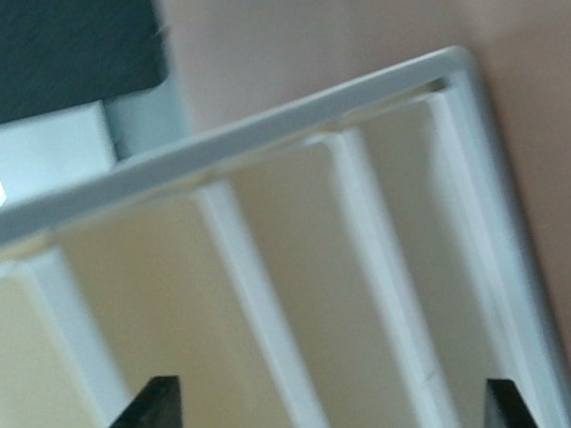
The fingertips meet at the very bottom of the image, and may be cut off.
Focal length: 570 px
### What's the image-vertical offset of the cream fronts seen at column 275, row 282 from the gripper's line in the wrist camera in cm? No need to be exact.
up 2

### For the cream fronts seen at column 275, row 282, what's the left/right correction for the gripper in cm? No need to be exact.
left 3

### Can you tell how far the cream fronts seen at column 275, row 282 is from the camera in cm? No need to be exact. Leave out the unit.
25

